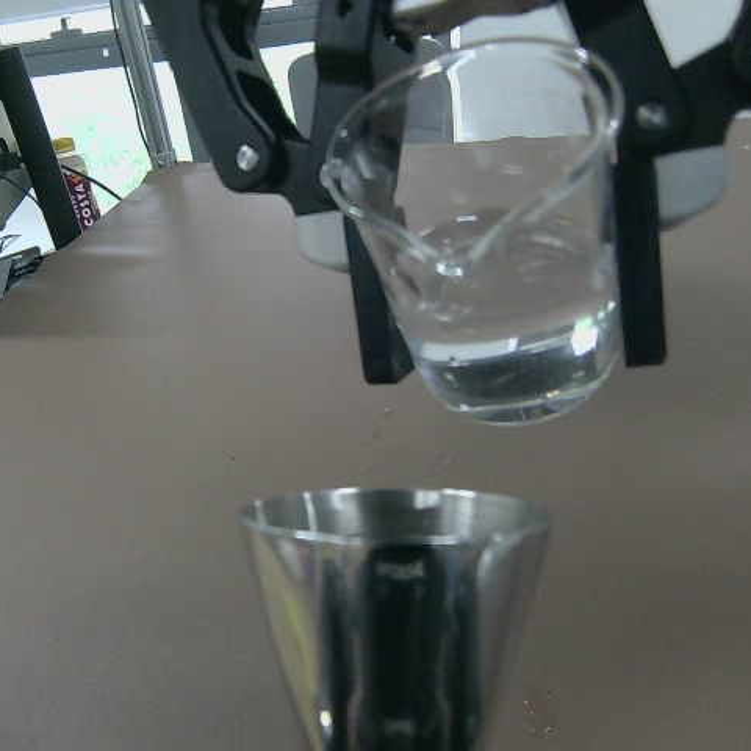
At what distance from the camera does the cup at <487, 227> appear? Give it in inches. 4.8 inches.
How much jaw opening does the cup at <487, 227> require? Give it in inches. 1.8 inches.
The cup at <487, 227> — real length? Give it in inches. 2.6 inches.
